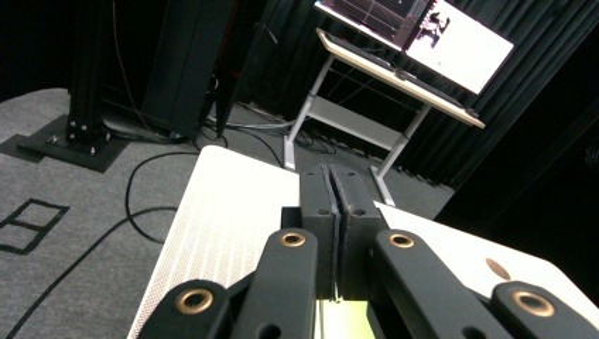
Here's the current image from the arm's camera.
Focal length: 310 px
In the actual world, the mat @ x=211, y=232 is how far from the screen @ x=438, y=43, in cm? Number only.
199
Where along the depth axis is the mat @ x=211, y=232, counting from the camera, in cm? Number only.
33
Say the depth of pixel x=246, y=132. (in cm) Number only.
205
